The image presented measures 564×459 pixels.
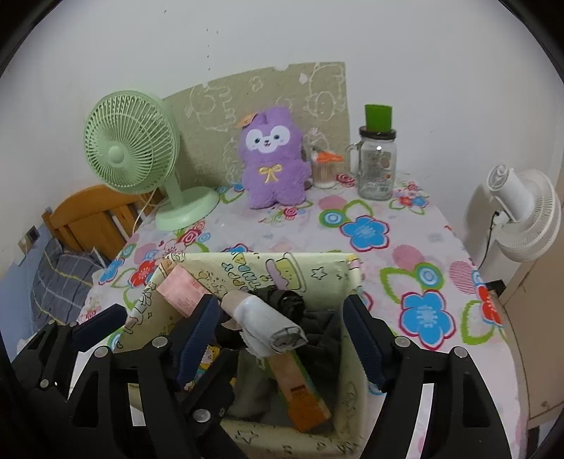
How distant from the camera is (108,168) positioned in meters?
0.295

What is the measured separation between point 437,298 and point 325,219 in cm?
23.1

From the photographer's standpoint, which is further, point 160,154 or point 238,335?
point 160,154

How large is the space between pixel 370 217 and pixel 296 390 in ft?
1.045

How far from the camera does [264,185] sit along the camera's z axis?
40.6 cm

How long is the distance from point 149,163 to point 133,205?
41.1 cm

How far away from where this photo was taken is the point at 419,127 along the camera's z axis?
0.402 meters

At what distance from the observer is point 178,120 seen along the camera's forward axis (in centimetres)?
44.7

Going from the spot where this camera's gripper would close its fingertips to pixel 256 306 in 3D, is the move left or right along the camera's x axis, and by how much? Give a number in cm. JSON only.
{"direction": "left", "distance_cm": 2.0}

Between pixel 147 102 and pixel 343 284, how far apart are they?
1.231ft

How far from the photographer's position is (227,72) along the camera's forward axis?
14.52 inches

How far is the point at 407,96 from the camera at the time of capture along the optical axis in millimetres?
359

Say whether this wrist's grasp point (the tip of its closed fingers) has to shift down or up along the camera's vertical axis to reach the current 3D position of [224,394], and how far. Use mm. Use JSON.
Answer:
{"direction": "down", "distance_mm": 35}

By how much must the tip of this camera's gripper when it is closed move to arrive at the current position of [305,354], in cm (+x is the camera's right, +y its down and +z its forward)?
(1.8, 4.7, 1.6)

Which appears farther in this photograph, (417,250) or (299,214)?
(299,214)

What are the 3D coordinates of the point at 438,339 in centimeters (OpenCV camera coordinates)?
(17.9, 11.1, 17.9)

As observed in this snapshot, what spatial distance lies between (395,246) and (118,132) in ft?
1.594

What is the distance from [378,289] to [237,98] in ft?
1.561

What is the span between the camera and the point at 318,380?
13.9cm

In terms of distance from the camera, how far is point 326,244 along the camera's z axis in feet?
1.083

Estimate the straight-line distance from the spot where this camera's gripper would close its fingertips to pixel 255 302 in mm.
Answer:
43

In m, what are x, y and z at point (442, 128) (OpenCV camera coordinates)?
(0.416, -0.292, 0.385)

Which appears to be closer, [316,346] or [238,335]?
[316,346]

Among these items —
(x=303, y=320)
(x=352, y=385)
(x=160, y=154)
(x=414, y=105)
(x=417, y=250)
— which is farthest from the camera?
(x=414, y=105)

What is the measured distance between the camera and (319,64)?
34.7 cm

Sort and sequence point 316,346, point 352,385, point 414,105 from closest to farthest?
point 352,385 → point 316,346 → point 414,105

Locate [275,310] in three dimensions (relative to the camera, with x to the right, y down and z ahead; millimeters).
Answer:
(-3, 49, 152)
